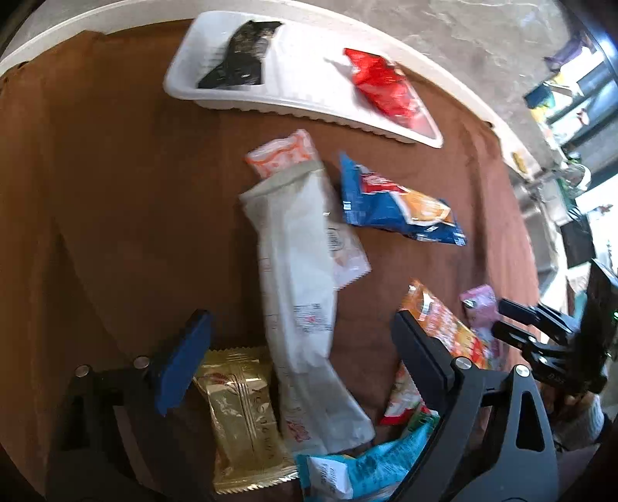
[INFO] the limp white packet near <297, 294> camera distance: 9.9 centimeters
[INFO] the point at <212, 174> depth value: 14.0 centimeters
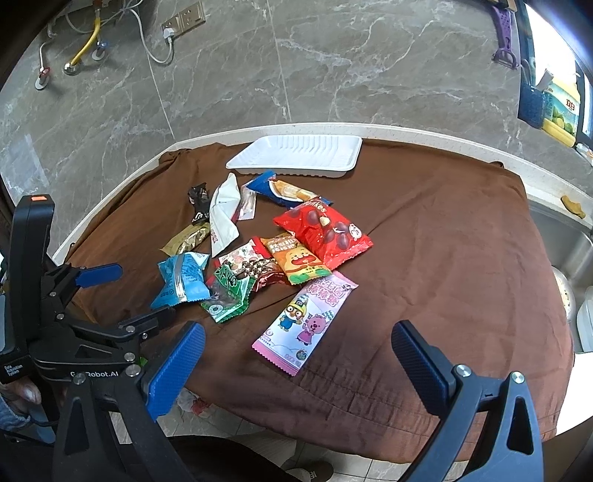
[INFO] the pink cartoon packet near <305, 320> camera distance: 21.3 centimeters
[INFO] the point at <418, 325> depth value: 19.7 centimeters
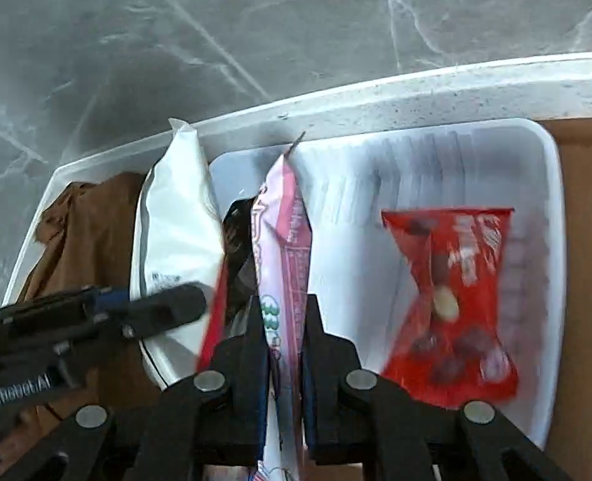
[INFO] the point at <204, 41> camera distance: 22.1 centimeters
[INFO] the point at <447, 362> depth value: 15.7 centimeters
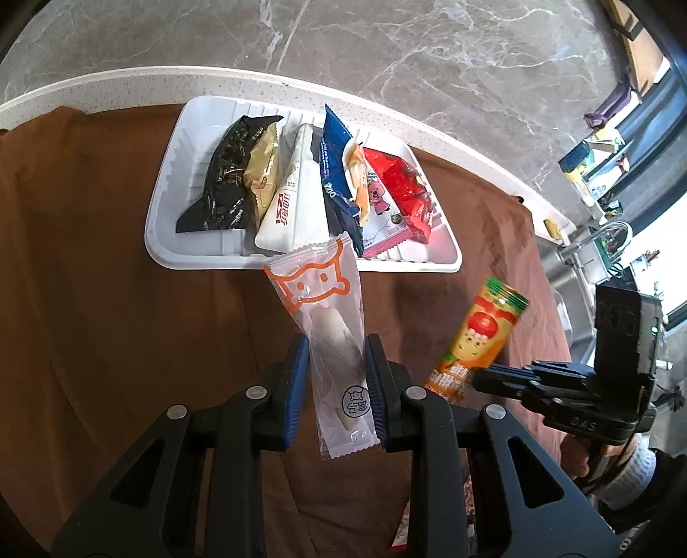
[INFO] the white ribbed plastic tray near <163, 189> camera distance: 14.3 centimeters
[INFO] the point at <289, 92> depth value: 23.0 centimeters
